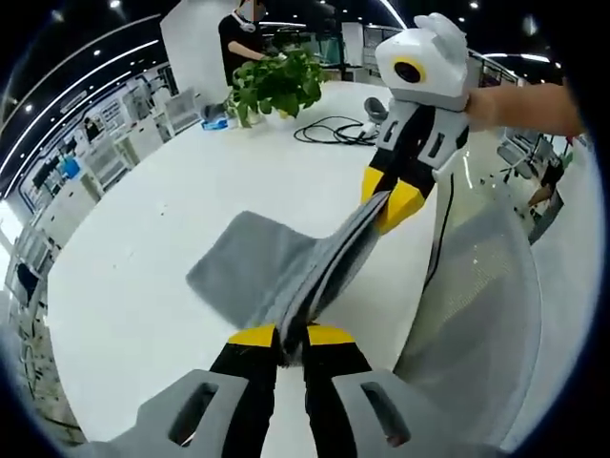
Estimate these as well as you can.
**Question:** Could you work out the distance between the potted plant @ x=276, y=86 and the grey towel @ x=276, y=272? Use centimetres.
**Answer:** roughly 58.3 centimeters

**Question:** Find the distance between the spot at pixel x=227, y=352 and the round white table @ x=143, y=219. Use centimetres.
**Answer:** roughly 57.6 centimeters

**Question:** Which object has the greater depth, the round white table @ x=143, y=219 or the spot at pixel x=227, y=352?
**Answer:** the round white table @ x=143, y=219

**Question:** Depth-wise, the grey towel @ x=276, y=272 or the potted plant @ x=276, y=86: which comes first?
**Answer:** the grey towel

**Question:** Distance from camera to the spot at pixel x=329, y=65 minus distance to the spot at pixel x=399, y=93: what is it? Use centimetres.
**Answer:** roughly 114.7 centimeters

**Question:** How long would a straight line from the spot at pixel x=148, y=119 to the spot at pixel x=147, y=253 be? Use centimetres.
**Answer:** roughly 268.8 centimeters

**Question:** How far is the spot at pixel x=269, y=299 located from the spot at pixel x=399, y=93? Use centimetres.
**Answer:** roughly 31.9 centimeters

